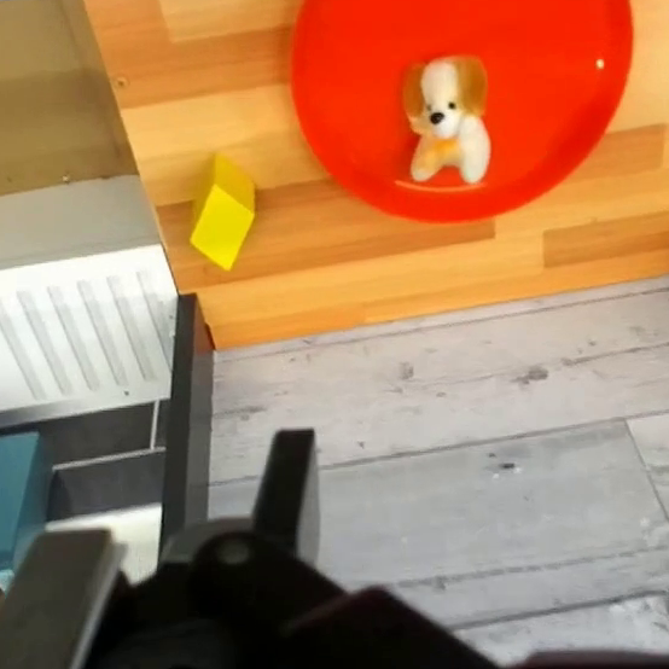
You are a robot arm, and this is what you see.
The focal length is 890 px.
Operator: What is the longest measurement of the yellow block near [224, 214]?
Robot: Looks like 5.6 centimeters.
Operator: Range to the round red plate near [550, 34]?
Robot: Somewhere near 47.7 centimeters.
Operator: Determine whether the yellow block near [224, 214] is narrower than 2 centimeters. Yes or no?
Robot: no
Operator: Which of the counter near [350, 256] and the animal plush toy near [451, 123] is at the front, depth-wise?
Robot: The animal plush toy is closest.
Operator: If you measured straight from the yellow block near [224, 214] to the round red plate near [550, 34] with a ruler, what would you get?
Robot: Close to 20.2 centimeters.
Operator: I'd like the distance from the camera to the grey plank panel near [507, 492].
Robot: 46.2 centimeters from the camera.
